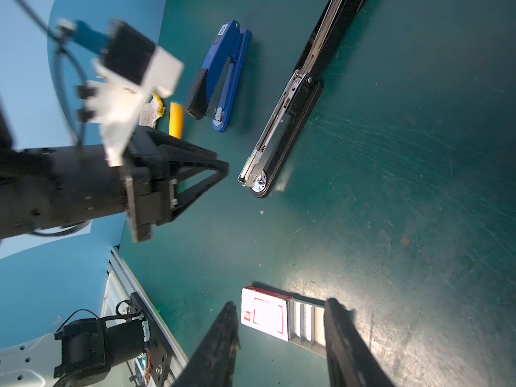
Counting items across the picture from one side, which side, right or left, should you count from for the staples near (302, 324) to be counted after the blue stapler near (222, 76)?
left

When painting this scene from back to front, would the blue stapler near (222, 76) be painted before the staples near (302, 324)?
yes

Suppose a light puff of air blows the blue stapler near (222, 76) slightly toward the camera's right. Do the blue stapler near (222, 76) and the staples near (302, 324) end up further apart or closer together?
closer together

